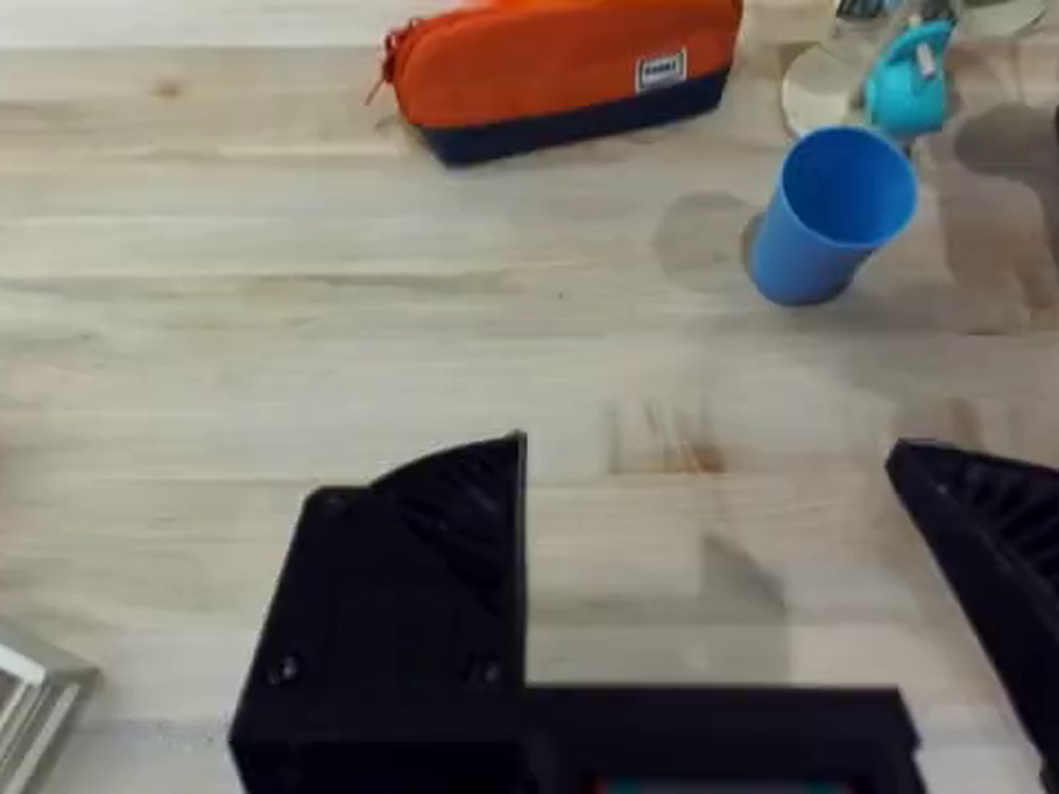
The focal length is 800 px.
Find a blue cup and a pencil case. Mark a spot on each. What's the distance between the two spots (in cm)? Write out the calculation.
Blue cup: pixel (848, 190), depth ≈ 48.8 cm
Pencil case: pixel (519, 76), depth ≈ 50.7 cm
Offset across the image ≈ 21.4 cm
Depth offset = 50.7 - 48.8 = 1.9 cm
Distance = sqrt(offset across the image^2 + depth offset^2) = sqrt(21.4^2 + 1.9^2) = 21.5 cm
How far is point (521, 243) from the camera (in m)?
0.547
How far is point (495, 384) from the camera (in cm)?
51.9
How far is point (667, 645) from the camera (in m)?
0.472
